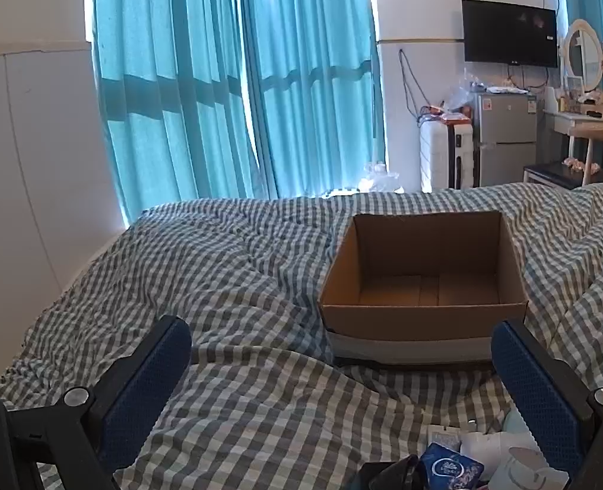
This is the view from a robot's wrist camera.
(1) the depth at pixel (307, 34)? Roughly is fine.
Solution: 7 ft
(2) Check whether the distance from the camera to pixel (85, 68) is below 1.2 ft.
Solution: No
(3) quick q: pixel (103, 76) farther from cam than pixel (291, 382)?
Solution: Yes
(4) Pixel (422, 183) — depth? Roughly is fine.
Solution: 8 ft
